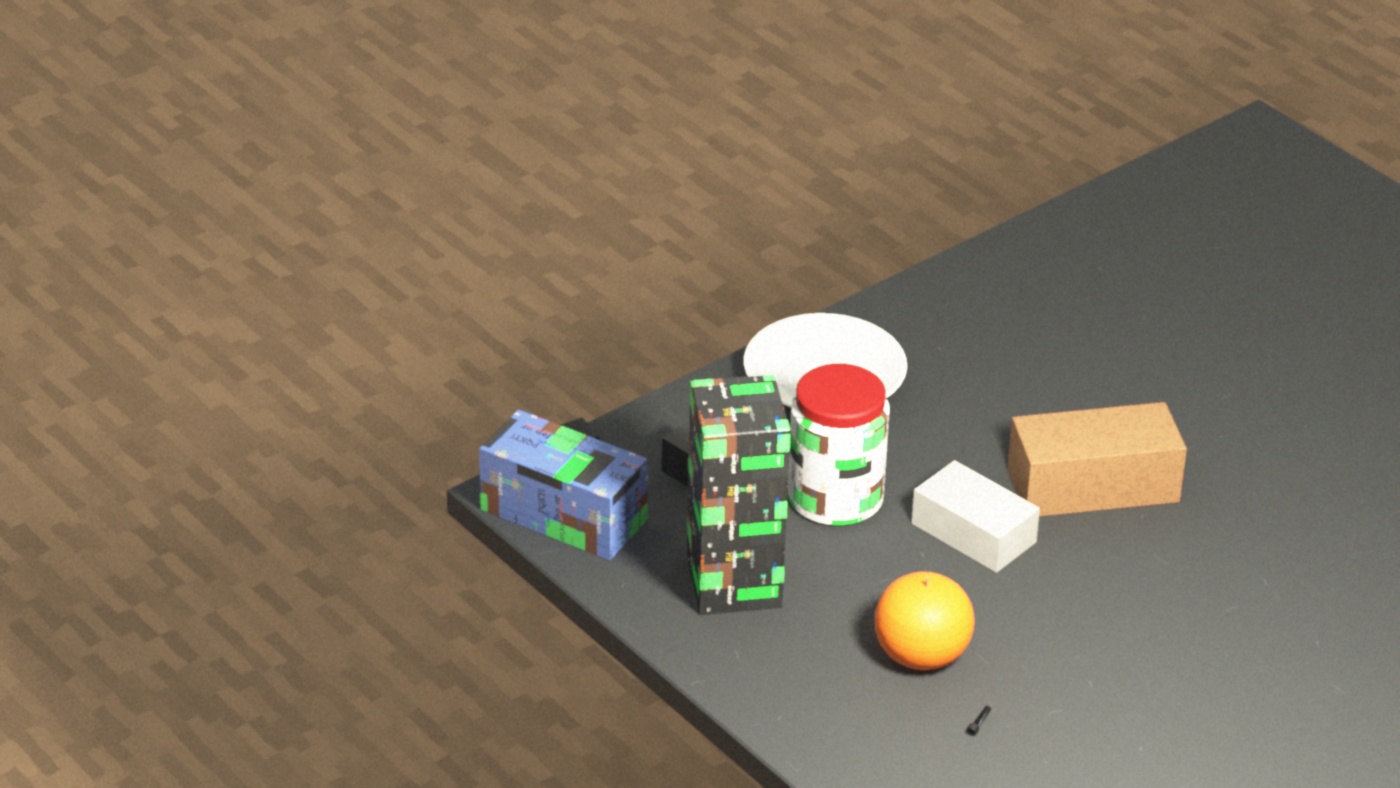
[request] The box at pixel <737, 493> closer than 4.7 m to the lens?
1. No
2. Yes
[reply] 2
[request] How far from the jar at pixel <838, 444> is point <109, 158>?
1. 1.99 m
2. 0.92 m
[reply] 1
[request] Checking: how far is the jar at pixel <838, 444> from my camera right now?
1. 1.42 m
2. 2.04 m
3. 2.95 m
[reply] 3
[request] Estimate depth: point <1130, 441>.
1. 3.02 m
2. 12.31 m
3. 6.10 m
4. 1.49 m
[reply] 1
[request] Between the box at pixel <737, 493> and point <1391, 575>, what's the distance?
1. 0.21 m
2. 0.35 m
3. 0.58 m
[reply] 3
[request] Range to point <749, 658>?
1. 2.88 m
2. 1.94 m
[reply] 1
